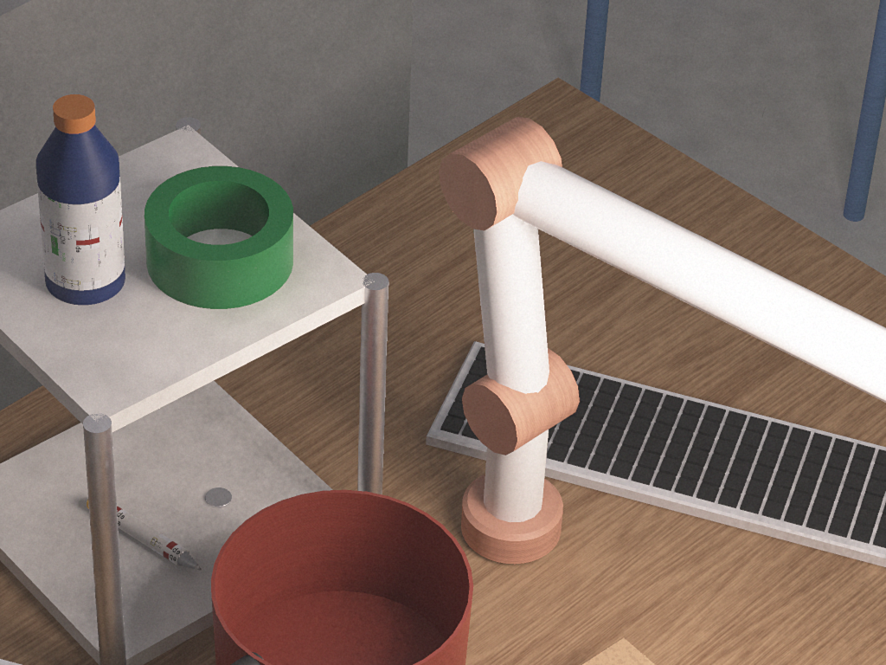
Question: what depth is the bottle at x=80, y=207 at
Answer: 2.00 m

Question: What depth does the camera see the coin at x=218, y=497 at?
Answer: 2.29 m

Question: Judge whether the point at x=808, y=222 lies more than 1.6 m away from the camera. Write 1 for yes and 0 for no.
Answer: 1

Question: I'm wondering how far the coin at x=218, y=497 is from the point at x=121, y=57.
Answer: 0.52 m

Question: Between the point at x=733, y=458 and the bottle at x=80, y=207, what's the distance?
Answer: 0.65 m

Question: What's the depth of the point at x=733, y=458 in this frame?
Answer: 2.35 m

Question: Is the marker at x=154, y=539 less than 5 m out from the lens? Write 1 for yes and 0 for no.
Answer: 1

